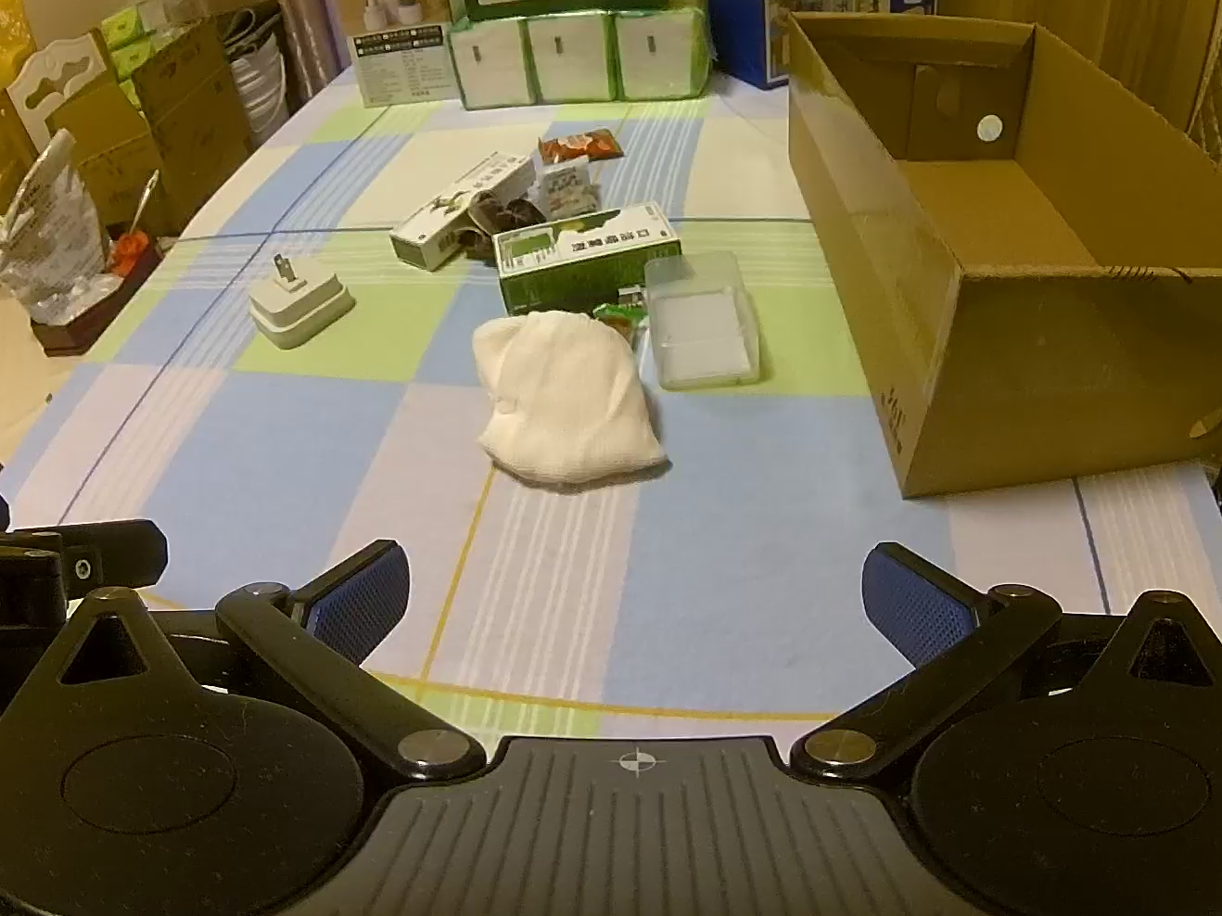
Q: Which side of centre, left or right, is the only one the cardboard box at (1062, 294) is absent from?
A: left
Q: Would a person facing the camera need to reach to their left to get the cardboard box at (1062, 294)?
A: yes
